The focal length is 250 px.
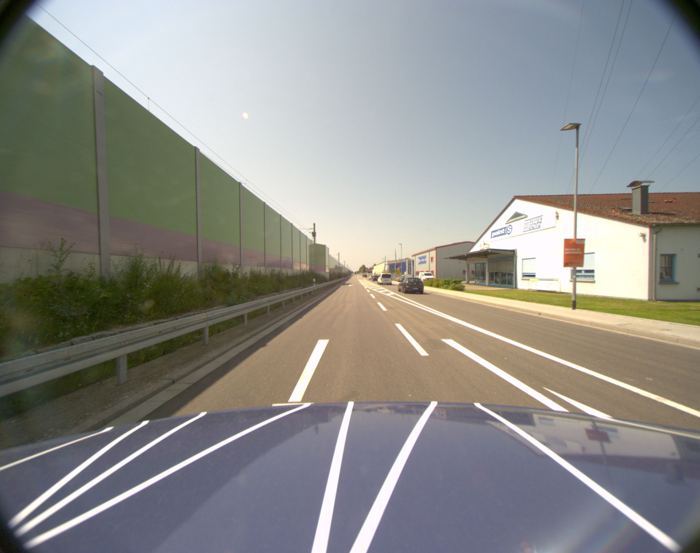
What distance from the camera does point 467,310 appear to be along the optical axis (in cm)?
1199

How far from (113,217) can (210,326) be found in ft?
13.5

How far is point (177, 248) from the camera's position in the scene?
875 centimetres

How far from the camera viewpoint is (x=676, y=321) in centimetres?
810

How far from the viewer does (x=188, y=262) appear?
30.5ft

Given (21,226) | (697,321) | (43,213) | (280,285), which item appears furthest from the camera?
(280,285)

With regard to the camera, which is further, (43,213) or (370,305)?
(370,305)

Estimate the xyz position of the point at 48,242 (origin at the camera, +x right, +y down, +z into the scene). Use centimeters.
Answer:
(-627, -75, 508)

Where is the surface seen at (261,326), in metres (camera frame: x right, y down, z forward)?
(-3.09, 1.60, 8.44)

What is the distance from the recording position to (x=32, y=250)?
15.8 feet

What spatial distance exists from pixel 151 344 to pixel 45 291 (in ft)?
10.2

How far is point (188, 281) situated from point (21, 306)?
353cm

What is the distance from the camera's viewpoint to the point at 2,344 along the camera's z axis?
3.68 metres

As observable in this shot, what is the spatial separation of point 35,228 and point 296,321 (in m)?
6.67

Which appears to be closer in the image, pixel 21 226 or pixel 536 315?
pixel 21 226

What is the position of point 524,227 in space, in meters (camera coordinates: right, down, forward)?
(15.50, -4.61, 22.04)

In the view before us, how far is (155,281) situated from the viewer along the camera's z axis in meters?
7.26

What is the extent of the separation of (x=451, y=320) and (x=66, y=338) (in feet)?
33.1

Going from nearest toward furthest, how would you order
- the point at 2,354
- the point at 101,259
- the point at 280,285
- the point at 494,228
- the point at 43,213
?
1. the point at 2,354
2. the point at 43,213
3. the point at 101,259
4. the point at 280,285
5. the point at 494,228

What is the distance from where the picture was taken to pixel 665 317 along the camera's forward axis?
891 cm

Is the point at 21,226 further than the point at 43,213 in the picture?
No

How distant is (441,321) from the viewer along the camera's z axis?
9.03m

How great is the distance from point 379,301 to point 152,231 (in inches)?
451
